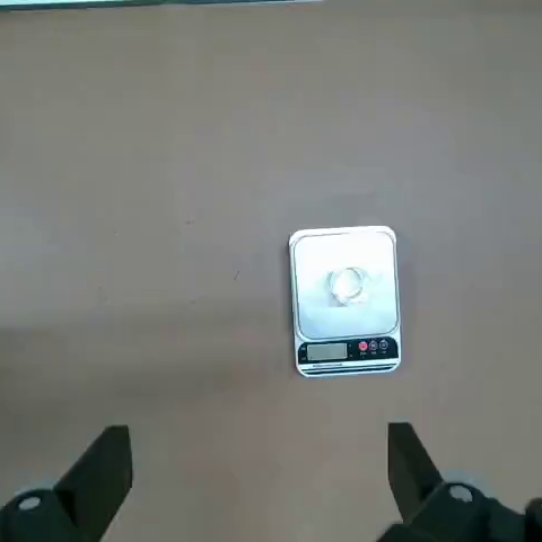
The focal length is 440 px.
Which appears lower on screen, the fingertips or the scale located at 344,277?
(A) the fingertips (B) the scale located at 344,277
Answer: A
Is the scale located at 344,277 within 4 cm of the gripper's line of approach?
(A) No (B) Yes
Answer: A
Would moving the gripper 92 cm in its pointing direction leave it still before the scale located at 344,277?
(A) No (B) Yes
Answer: A
